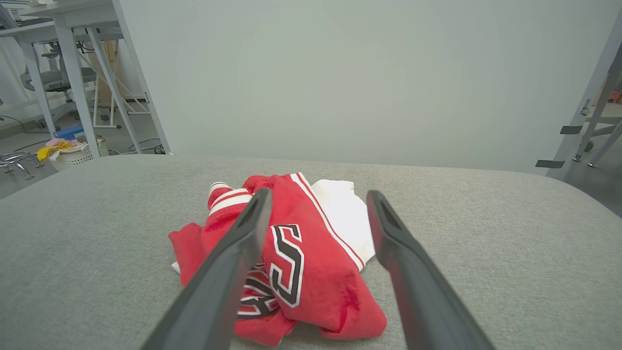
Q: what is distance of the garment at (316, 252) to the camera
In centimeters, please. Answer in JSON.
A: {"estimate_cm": 17.8}
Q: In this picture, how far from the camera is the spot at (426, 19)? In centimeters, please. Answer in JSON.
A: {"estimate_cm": 50.5}
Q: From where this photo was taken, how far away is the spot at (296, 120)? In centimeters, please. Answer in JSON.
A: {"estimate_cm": 69.2}
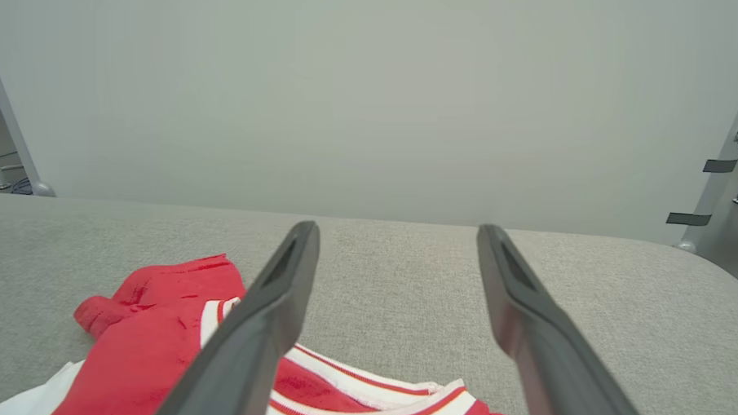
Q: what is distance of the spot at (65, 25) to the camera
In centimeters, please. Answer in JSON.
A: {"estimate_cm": 61.8}
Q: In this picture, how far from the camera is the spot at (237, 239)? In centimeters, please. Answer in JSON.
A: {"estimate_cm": 40.0}
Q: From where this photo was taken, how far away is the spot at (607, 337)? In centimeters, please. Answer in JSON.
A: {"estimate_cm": 28.9}
